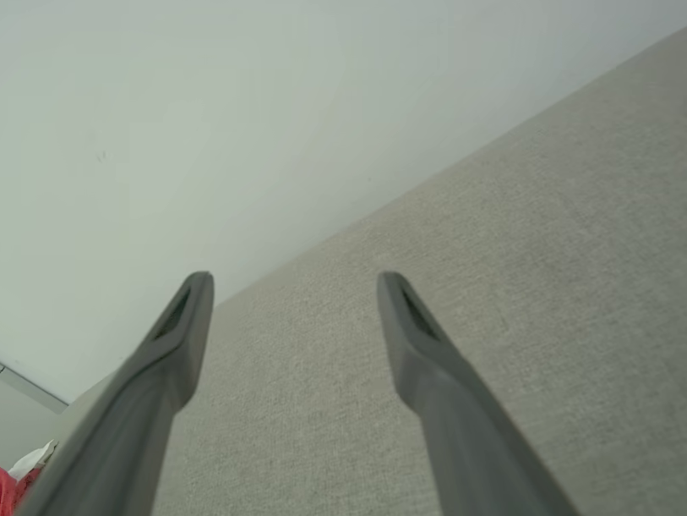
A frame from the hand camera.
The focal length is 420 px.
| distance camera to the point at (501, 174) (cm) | 36 |
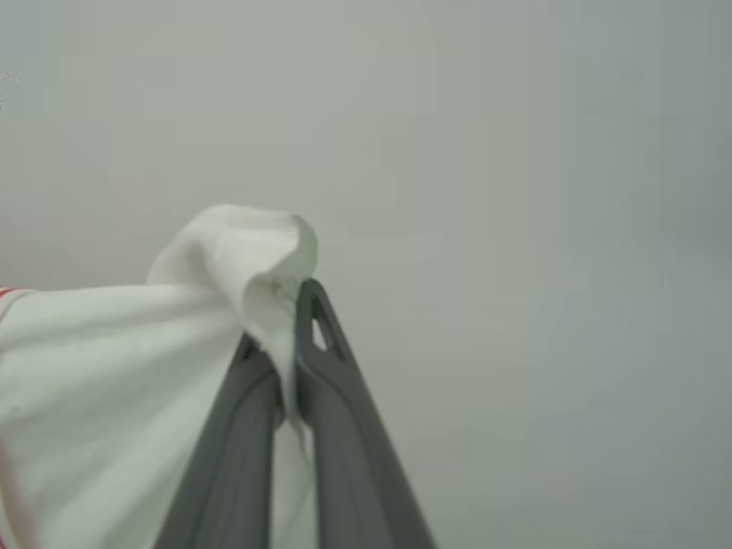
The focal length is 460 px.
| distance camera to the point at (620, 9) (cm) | 40 |
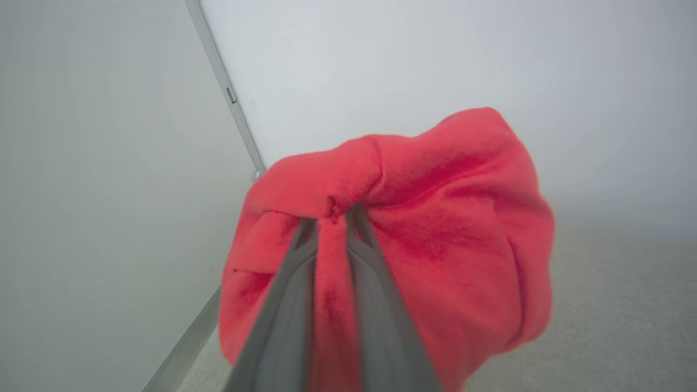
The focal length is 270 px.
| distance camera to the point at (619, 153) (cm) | 40 |
